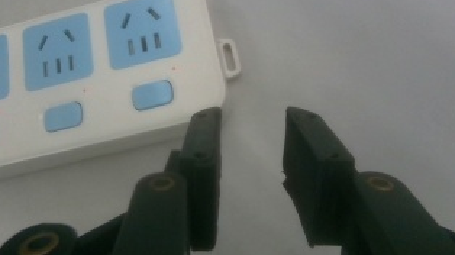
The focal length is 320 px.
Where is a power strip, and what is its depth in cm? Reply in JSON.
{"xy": [64, 87], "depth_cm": 14.4}
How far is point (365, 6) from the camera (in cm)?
17.0
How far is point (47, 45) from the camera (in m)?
0.150
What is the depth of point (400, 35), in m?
0.165
